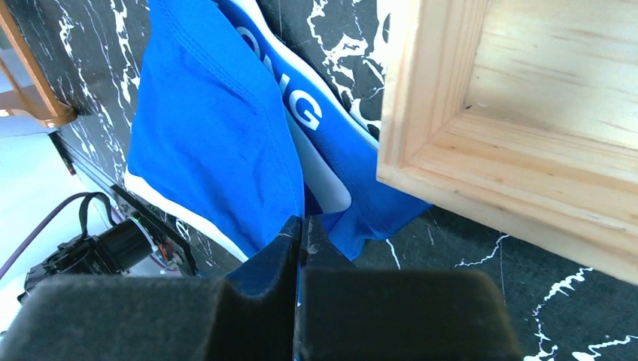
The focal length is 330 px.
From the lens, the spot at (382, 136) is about 8.1 cm away.
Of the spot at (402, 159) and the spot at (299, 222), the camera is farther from the spot at (299, 222).
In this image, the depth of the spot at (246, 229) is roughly 23.9 cm.
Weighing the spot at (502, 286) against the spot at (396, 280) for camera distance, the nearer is the spot at (396, 280).
